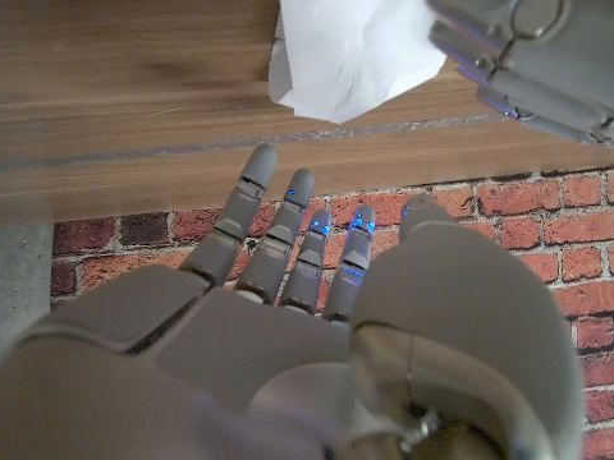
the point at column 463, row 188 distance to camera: 22.1 inches
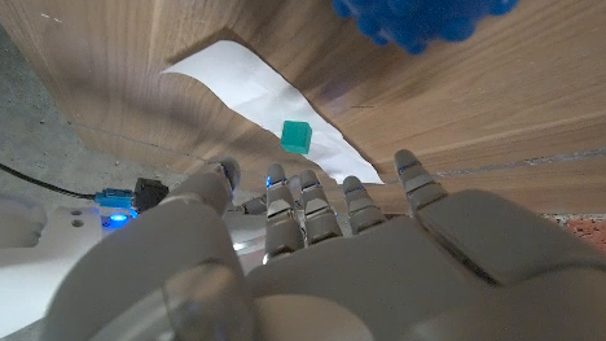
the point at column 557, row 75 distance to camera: 7.2 inches
